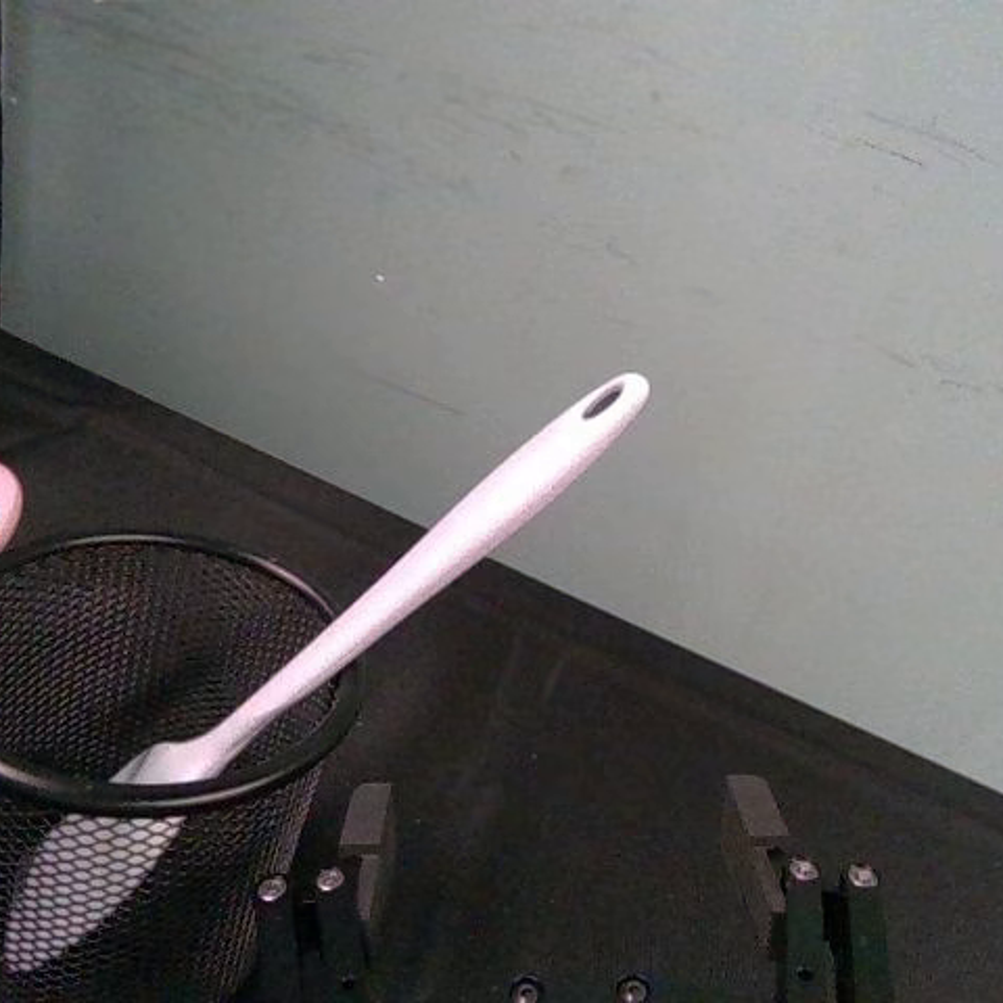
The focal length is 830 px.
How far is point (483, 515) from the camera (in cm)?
17.9
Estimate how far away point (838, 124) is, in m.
0.588
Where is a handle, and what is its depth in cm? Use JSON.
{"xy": [561, 450], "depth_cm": 17.8}
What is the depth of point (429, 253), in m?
0.716
